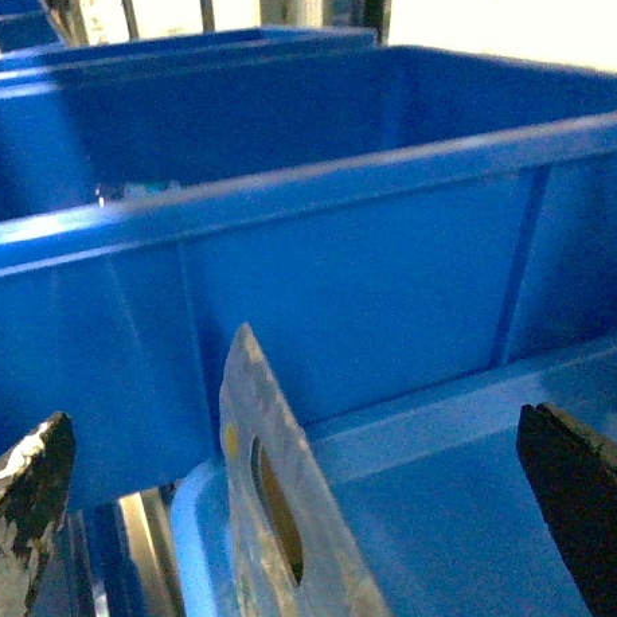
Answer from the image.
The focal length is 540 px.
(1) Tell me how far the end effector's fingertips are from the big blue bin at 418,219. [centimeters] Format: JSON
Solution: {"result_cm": 19.0}
